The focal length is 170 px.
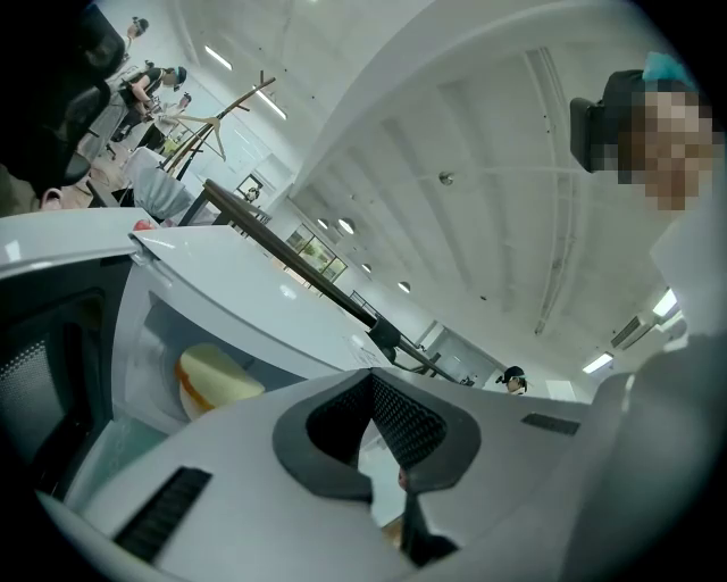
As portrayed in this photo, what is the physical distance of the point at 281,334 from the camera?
148 mm

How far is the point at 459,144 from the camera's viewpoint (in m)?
1.698

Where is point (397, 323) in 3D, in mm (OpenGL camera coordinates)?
(1161, -1287, -6159)

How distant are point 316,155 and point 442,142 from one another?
1795mm

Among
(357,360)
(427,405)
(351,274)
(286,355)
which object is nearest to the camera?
(427,405)

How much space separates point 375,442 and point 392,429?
0.756 ft

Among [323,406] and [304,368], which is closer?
[323,406]

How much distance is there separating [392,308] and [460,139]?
214.63 inches

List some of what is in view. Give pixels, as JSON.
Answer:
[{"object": "food", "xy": [215, 382]}]

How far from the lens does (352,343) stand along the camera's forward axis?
11.80 inches

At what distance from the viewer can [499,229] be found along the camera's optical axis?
7.516ft

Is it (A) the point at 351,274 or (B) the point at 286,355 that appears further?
(A) the point at 351,274

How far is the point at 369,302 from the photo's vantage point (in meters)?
6.393

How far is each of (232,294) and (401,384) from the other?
15.5 cm

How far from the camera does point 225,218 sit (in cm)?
62.5

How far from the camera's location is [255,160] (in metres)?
3.201

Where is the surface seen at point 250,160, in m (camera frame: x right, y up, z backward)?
(-2.798, 3.114, -3.144)

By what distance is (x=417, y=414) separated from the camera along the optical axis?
68mm
